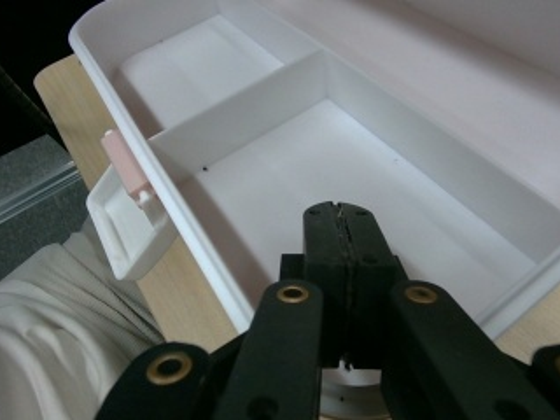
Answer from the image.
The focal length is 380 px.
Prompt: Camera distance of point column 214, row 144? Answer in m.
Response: 0.145 m, roughly.

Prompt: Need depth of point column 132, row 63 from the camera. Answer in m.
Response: About 0.211 m from the camera.

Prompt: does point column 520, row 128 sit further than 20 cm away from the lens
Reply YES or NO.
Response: NO.

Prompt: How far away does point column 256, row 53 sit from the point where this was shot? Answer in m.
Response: 0.197 m, roughly.

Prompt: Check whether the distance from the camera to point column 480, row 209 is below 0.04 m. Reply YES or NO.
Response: NO.

